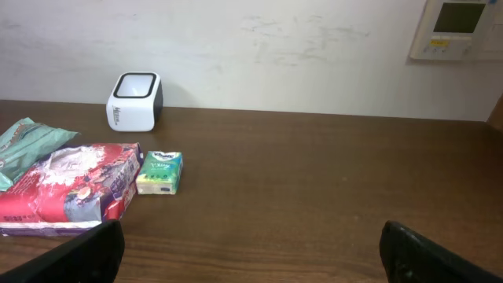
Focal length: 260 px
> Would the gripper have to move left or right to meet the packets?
Left.
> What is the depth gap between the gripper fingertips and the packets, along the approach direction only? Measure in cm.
15.4 centimetres.
